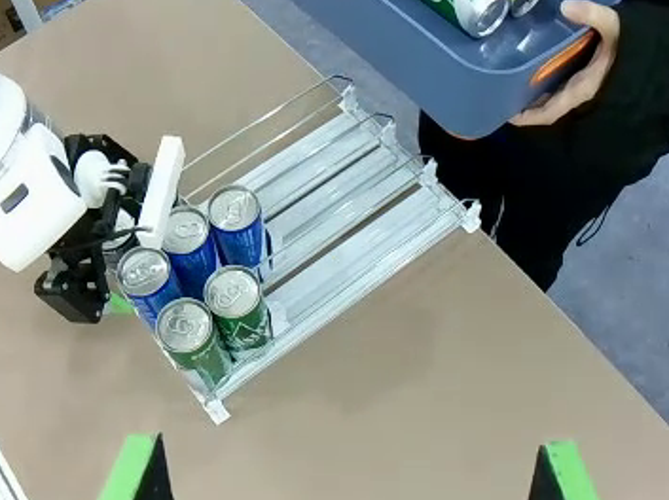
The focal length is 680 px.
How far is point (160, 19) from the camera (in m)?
0.954
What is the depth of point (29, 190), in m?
0.398
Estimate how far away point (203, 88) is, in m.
0.892
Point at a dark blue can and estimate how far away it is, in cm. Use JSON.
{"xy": [235, 218], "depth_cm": 64.3}
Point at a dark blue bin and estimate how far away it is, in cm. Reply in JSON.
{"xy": [467, 82], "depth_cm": 50.6}
